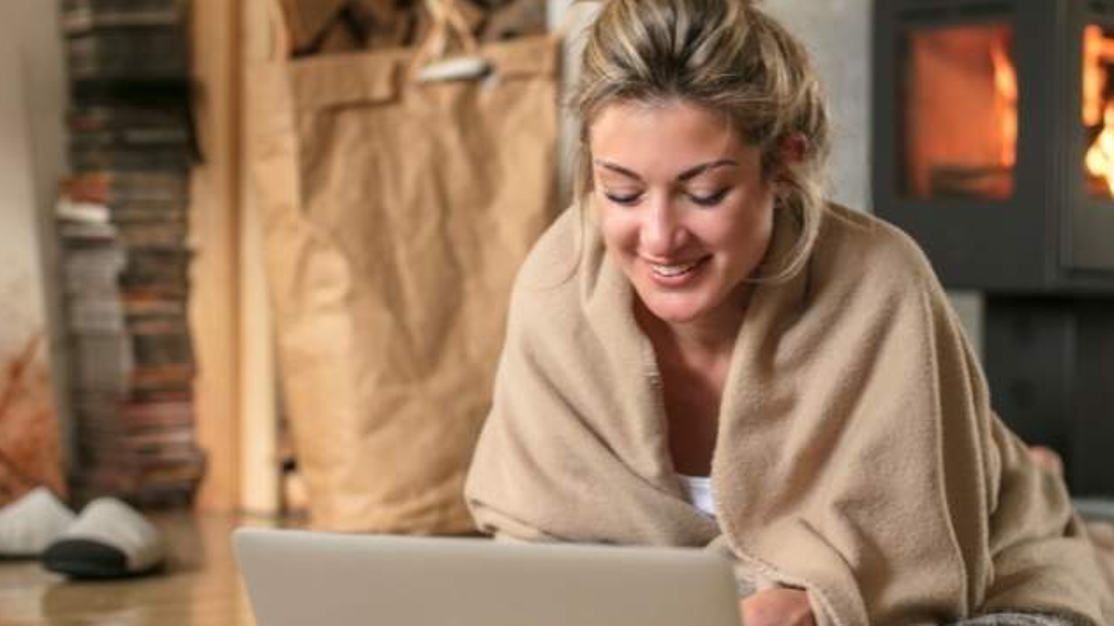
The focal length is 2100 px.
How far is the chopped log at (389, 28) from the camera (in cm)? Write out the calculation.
Edges: (369, 28), (416, 28)
True size parallel to the image plane: about 7.6 cm
Apparent size = 416 - 369 = 47 px
Distance from the camera = focal length * true size / apparent size = 2100 * 7.6 / 47 = 339.6 cm
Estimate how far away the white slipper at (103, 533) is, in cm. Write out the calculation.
Edges: (41, 555), (164, 544)
True size parallel to the image plane: about 15.3 cm
Apparent size = sqrt((164 - 41)^2 + (555 - 544)^2) = 123 px
Distance from the camera = focal length * true size / apparent size = 2100 * 15.3 / 123 = 261.2 cm
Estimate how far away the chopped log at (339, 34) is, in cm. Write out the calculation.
Edges: (316, 47), (358, 47)
True size parallel to the image plane: about 6.7 cm
Apparent size = 358 - 316 = 42 px
Distance from the camera = focal length * true size / apparent size = 2100 * 6.7 / 42 = 335.0 cm
